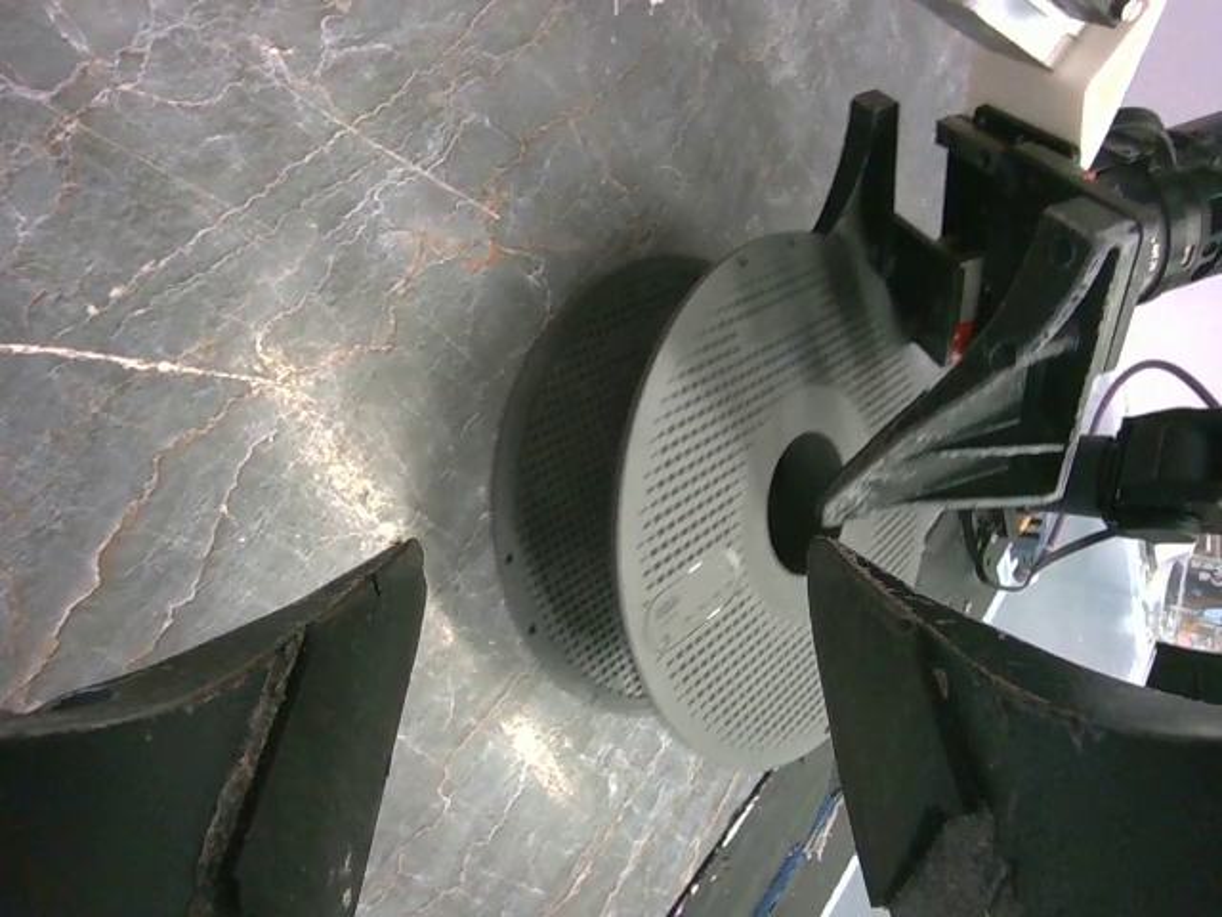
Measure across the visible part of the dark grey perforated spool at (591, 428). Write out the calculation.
True span ≈ 15.8 cm
Edges: (556, 674), (615, 271)
Span in the image = √((615 − 556)² + (674 − 271)²) = 407 px
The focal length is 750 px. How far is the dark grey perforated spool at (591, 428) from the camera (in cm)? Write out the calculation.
Distance from the camera = focal length × true span ÷ span in the image = 750 × 15.8 ÷ 407 = 29.1 cm
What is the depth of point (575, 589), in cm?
29.1
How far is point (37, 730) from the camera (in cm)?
5.3
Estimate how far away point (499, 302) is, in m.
0.258
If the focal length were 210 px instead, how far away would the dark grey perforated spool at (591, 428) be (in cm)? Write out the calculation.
Distance from the camera = focal length × true span ÷ span in the image = 210 × 15.8 ÷ 407 = 8.2 cm
